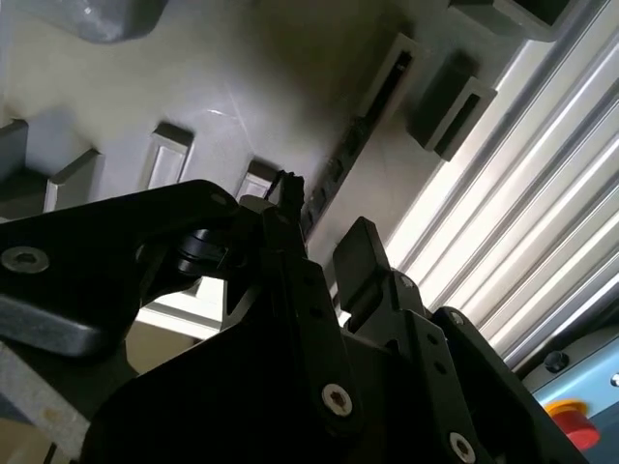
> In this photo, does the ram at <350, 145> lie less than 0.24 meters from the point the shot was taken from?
yes
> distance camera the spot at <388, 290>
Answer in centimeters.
11
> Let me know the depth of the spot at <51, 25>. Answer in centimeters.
16
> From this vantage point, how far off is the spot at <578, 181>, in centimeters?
22
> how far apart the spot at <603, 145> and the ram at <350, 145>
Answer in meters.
0.14
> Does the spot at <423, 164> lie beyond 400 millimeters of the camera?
no
